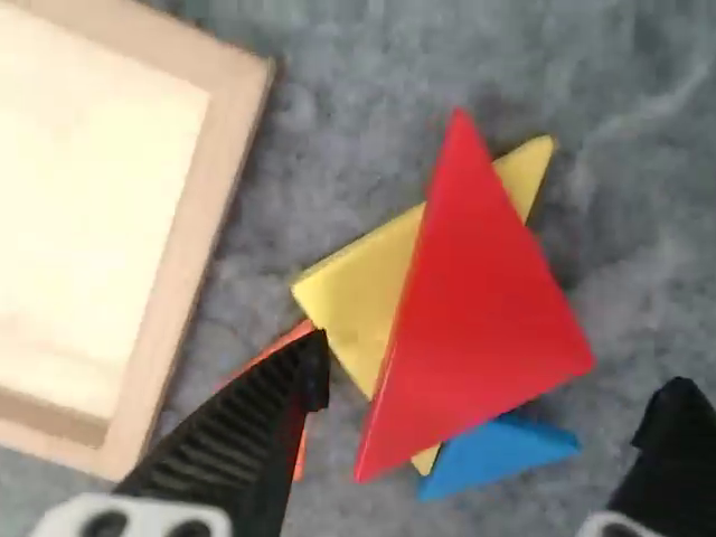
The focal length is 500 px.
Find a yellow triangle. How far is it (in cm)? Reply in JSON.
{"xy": [347, 293], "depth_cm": 12.3}
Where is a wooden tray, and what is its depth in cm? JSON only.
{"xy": [130, 111], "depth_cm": 11.4}
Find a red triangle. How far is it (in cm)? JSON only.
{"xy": [486, 336], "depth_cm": 11.8}
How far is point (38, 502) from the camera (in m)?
0.159
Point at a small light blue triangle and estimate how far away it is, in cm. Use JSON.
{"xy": [510, 444], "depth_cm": 13.6}
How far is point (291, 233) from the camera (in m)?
0.125
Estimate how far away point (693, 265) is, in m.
0.127
